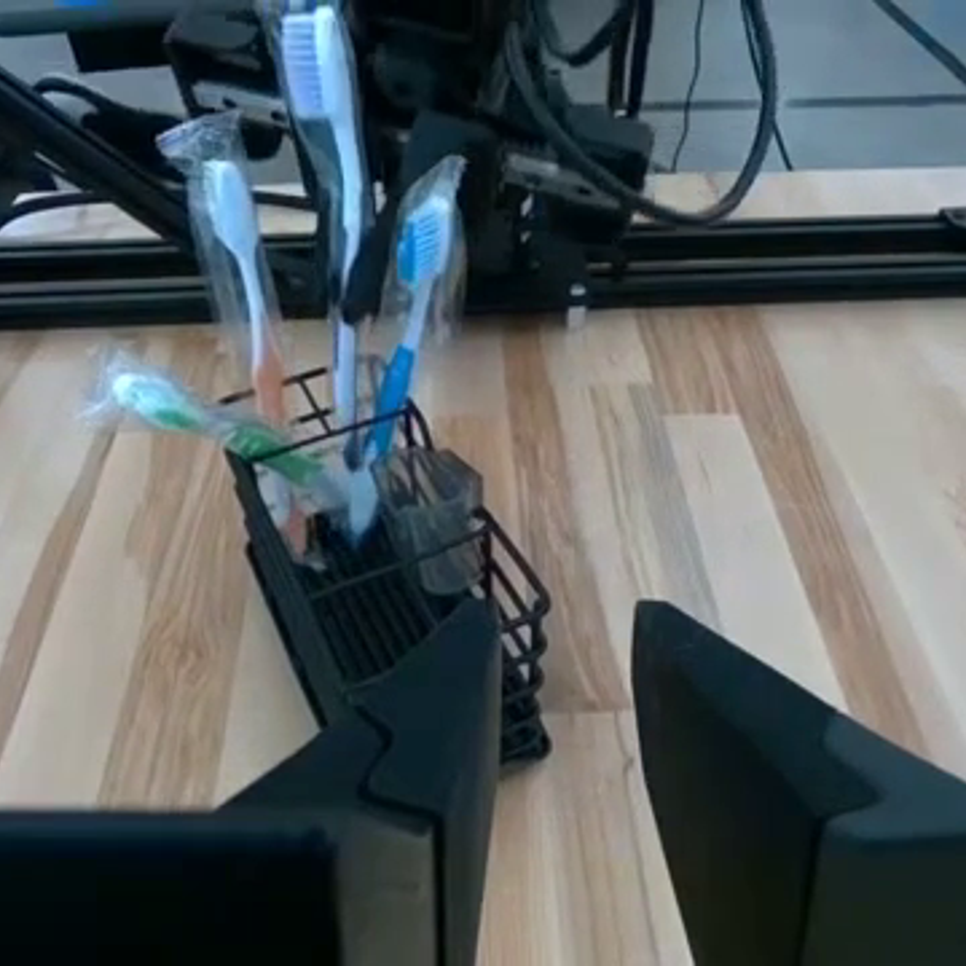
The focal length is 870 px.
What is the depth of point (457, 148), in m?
0.307
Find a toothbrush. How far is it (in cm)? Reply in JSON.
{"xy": [425, 237], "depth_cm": 30.4}
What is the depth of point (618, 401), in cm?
50.7
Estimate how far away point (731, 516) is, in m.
0.444
